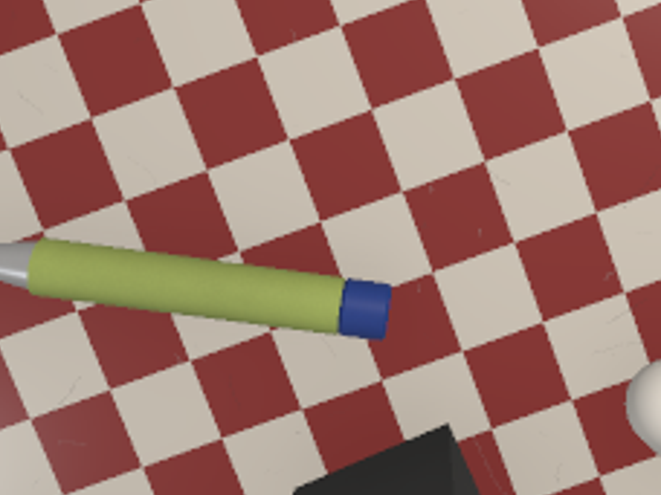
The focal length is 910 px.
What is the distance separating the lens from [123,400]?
27.1 cm

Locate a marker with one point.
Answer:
[178,285]

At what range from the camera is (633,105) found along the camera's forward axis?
0.791 ft

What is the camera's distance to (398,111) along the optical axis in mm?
248

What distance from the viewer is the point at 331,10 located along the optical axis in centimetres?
24.5

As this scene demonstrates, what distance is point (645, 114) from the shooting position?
0.241m

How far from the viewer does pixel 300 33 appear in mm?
247
